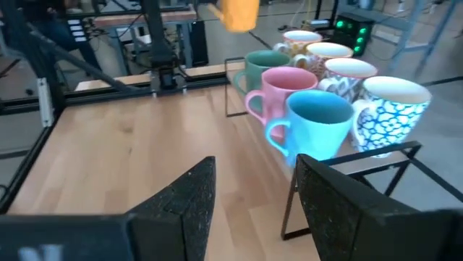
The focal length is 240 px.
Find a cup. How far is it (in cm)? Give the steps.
Pixel: (285, 80)
Endpoints: (250, 114), (301, 69)
Size in pixels = sqrt((301 - 250)**2 + (114 - 69)**2) = 68 px
Physical size ~ 11.8 cm
Depth = focal length * physical size / size in pixels = 240 * 11.8 / 68 = 41.6 cm
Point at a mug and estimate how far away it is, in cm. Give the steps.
Pixel: (383, 126)
Endpoints: (383, 146), (399, 78)
Size in pixels = sqrt((399 - 383)**2 + (146 - 78)**2) = 70 px
Physical size ~ 10.4 cm
Depth = focal length * physical size / size in pixels = 240 * 10.4 / 70 = 35.7 cm
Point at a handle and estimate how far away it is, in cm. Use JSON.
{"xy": [277, 122], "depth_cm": 31.1}
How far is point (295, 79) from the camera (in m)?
0.401
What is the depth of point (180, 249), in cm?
6.1
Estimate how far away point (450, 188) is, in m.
1.443
